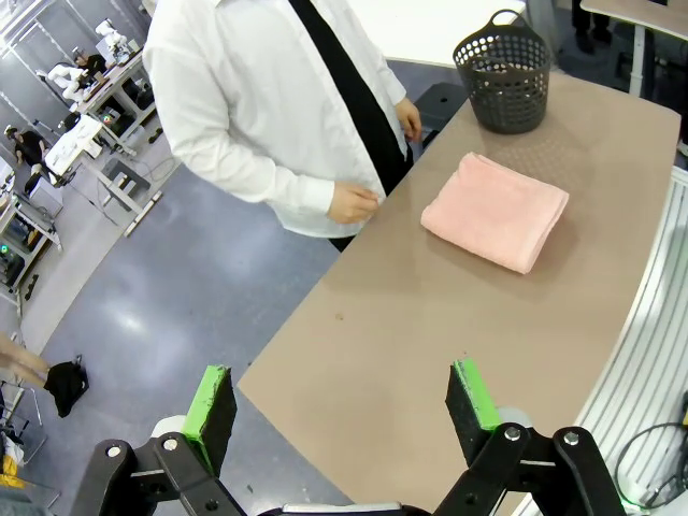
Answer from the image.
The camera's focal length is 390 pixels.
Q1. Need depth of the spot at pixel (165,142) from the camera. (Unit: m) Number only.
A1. 3.67

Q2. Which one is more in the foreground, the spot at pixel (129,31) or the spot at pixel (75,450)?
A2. spot at pixel (75,450)

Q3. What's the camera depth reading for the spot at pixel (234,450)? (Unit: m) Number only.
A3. 1.61

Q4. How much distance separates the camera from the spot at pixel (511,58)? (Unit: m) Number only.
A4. 0.86

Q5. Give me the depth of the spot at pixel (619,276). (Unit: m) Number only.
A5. 0.61

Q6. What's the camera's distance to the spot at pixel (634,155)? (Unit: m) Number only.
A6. 0.71

